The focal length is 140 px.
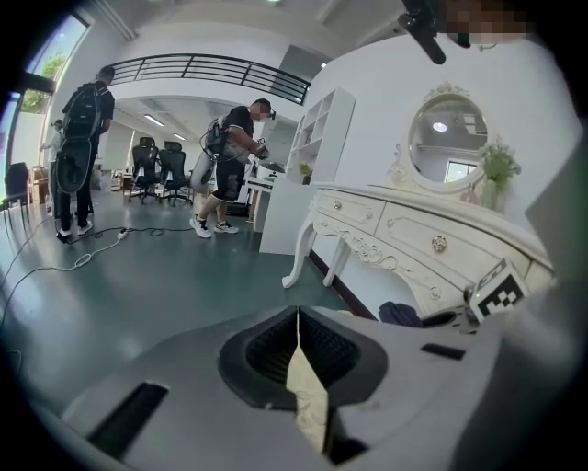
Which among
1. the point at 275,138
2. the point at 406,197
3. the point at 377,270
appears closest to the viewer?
the point at 406,197

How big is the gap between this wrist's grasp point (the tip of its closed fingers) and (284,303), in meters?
0.844

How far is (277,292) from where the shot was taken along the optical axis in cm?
93.5

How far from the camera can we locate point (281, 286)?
1.006 meters

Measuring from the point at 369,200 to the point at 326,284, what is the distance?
2.879 ft

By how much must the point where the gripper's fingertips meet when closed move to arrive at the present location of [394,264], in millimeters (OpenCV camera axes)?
(267, 25, 221)

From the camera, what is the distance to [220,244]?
1.331 m

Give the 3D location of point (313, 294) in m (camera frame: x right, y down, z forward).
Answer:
(0.144, 0.450, 1.008)

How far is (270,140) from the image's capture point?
4.470 m

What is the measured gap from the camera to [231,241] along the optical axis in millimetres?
1461

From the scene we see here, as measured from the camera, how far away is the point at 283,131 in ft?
11.498

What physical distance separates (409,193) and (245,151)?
55.82 inches

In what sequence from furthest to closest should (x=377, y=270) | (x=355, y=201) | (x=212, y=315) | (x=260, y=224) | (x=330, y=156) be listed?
(x=260, y=224), (x=330, y=156), (x=377, y=270), (x=212, y=315), (x=355, y=201)

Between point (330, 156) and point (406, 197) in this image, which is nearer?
point (406, 197)

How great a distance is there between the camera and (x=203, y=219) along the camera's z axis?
1339mm

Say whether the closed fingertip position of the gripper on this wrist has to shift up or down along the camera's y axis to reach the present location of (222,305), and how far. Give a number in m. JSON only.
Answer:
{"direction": "down", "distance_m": 0.344}

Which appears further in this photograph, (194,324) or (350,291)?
(350,291)

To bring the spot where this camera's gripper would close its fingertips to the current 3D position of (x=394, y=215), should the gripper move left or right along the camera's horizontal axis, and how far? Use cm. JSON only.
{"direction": "right", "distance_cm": 28.7}

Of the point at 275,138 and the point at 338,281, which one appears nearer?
the point at 338,281

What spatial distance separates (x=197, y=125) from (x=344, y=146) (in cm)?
546.0

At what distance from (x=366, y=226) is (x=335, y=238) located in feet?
2.729

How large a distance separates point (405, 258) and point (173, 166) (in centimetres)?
303.2

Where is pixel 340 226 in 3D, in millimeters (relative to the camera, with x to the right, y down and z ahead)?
(189, -39, 559)

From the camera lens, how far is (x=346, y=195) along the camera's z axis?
0.544m

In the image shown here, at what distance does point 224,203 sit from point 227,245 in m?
0.486

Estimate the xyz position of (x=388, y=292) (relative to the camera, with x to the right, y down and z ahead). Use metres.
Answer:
(0.585, 0.351, 0.738)

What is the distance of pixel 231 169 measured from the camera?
4.033ft
